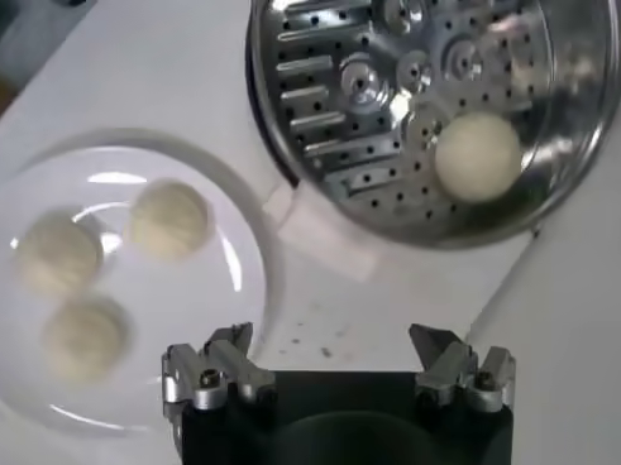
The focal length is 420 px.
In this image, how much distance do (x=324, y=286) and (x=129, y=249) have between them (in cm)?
22.7

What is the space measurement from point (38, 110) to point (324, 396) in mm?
453

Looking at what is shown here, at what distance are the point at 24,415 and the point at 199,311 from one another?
0.205 meters

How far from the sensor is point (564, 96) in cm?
36.0

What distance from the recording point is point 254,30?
0.327 metres

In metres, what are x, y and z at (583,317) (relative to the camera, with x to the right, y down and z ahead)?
(0.373, 0.117, 0.558)

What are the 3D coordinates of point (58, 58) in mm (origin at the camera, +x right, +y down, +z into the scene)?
(-270, -186, 443)

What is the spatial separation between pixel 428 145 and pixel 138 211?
310mm

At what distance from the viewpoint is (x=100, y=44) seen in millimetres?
450

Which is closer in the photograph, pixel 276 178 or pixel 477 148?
pixel 477 148

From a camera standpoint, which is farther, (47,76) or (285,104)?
(47,76)

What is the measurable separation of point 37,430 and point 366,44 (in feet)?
1.695

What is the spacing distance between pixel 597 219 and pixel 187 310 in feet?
1.791

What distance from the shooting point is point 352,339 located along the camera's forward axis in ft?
1.690

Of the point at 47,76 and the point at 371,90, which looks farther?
the point at 47,76

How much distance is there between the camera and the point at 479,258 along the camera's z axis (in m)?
0.545

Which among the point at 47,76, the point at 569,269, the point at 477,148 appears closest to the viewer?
the point at 477,148

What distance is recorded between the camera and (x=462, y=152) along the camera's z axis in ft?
1.143

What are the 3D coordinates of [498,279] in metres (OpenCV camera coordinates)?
(0.252, 0.063, 0.549)

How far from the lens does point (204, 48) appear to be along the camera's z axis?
1.546 ft

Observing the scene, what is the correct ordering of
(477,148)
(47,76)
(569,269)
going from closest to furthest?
(477,148) < (47,76) < (569,269)

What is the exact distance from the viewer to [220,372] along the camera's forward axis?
0.521 feet

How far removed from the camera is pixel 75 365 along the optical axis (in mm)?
442
